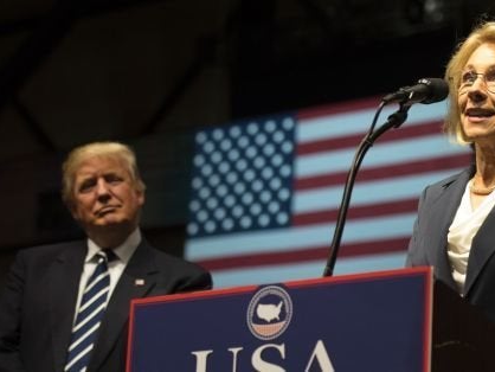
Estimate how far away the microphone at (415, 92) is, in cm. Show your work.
Edge pixels: (384, 96), (447, 96)
Physical span across the view ≈ 12.6 cm
Span in pixels = 447 - 384 = 63 px
Focal length ≈ 1260 px
Distance from the camera = focal length × physical span / span in pixels = 1260 × 12.6 / 63 = 252.0 cm
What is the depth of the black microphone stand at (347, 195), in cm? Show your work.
Edge pixels: (403, 103), (322, 275)
Physical span across the view ≈ 35.7 cm
Span in pixels = √((403 - 322)² + (275 - 103)²) = 190 px
Distance from the camera = focal length × physical span / span in pixels = 1260 × 35.7 / 190 = 236.7 cm
